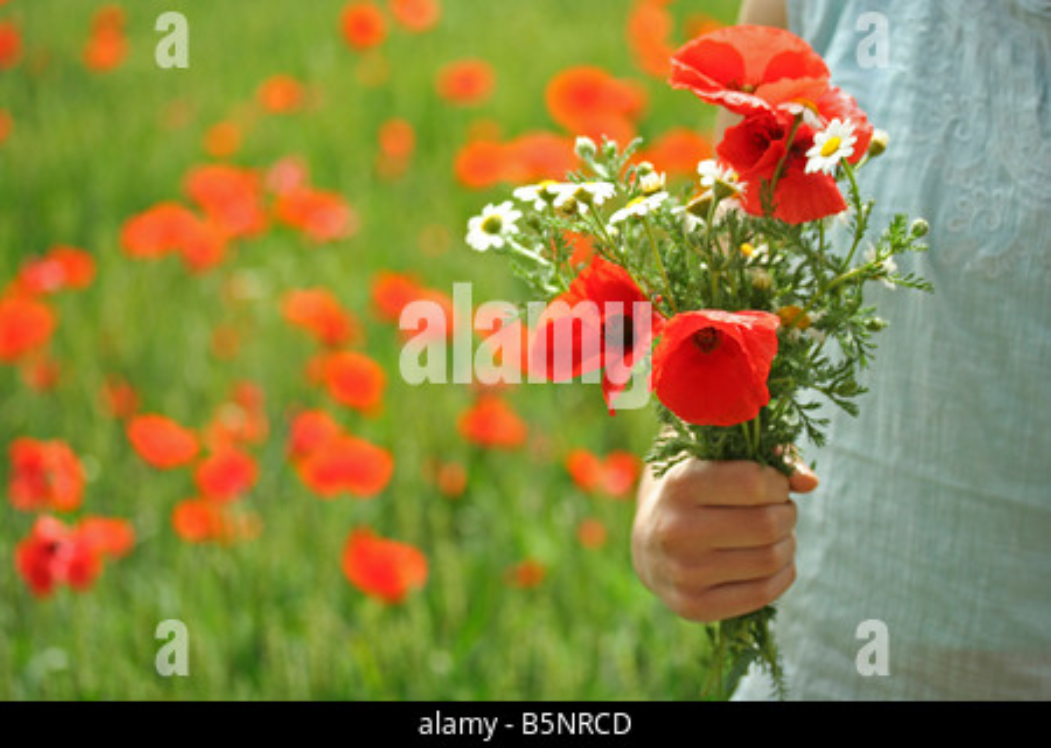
> How far into the scene is the red poppy flower @ <750, 68>, counting from the camera, in centimetres? Format: JSON
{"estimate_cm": 94.9}
> Depth order question: does point <977, 405> come after the white daisy flower @ <638, 206> going away from the camera? Format: JSON
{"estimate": true}
> Find the depth of the bouquet of wildflower @ <715, 274>. In centimetres, please. Format: JSON
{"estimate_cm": 94.8}
> Give me the depth of point <676, 545>. In centimetres, please. Format: JSON
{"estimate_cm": 109.6}
> How far would I have to move to get from the white daisy flower @ <638, 206> to the bouquet of wildflower @ <715, 274> in a straight line, in centimetres? Format: JSON
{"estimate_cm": 5.6}
